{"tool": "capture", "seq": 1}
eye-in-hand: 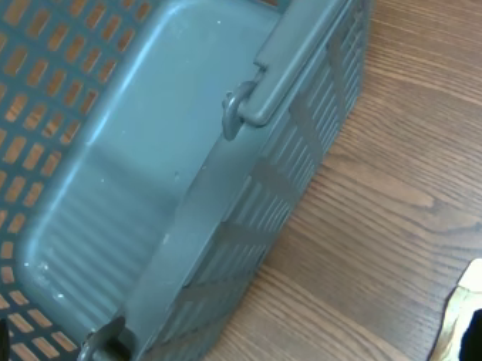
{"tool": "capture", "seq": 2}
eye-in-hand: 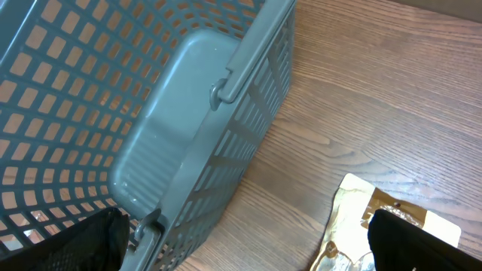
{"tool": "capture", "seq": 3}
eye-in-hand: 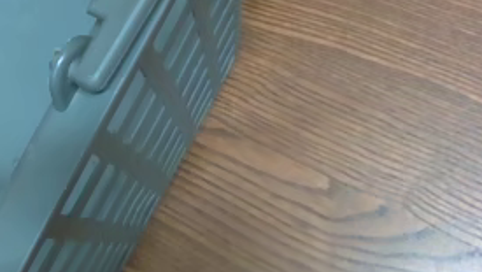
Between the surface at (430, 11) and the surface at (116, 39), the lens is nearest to the surface at (116, 39).
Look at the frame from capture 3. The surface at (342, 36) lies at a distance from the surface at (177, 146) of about 16.2 cm.
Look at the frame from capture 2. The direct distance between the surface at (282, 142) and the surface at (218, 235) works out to 19.1 cm.
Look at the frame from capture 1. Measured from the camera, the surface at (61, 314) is 44.5 cm away.
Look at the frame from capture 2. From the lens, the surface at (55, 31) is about 27.8 cm away.
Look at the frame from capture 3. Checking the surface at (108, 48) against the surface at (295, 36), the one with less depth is the surface at (108, 48).
